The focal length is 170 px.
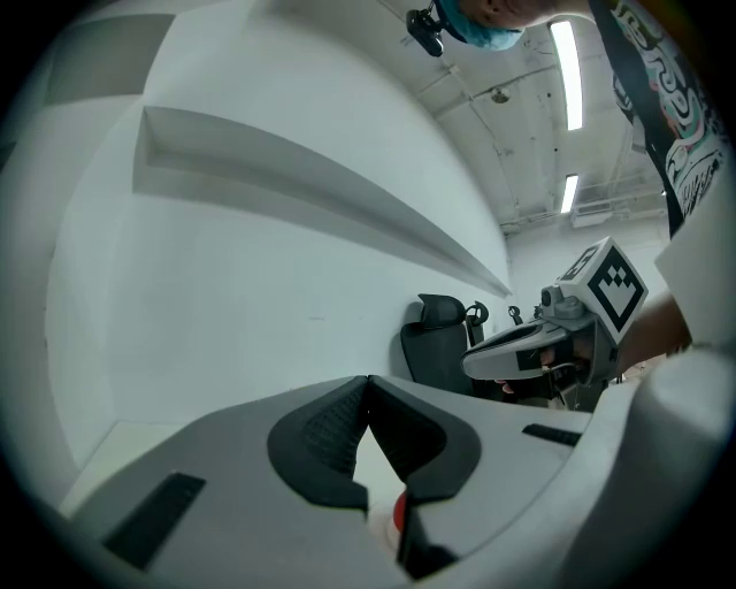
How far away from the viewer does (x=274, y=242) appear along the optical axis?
47.4cm

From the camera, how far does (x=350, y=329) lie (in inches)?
24.42

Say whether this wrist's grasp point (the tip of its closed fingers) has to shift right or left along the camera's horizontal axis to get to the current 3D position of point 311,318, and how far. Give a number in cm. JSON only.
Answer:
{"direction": "left", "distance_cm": 18.8}

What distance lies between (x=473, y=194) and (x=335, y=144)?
6.278 feet

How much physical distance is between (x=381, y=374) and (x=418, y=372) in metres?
0.17

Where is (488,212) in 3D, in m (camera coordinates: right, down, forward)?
(1.882, -1.270, 2.271)

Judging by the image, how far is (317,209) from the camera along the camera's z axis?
580 millimetres

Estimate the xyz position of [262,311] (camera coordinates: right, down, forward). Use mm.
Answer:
(-292, 51, 437)

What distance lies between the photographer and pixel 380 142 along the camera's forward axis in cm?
60.8

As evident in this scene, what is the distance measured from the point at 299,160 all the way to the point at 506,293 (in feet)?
13.63

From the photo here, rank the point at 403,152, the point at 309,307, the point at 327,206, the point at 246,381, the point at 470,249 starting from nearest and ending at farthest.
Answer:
the point at 246,381 → the point at 309,307 → the point at 327,206 → the point at 403,152 → the point at 470,249

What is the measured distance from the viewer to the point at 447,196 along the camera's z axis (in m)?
1.04

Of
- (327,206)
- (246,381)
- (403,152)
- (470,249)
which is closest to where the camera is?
(246,381)

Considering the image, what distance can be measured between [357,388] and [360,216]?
72.8 cm

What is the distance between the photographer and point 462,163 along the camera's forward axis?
1.72 meters

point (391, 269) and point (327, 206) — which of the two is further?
point (391, 269)

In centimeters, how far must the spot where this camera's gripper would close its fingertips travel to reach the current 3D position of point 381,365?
64.2

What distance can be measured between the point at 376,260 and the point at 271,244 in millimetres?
424

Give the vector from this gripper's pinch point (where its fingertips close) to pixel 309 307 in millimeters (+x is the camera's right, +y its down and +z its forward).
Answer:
(-191, -7, 420)

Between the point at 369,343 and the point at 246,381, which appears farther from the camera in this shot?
the point at 369,343

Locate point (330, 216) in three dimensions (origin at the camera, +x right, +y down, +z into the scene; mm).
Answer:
(-141, -286, 613)

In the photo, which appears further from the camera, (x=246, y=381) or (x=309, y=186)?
(x=309, y=186)

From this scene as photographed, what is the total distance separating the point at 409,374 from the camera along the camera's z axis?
816mm

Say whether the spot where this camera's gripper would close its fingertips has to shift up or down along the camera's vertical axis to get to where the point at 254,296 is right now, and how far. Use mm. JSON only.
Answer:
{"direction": "up", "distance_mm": 44}

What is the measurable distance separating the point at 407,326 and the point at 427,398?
70.6 cm

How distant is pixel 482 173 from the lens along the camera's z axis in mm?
2136

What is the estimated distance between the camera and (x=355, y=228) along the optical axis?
2.251 ft
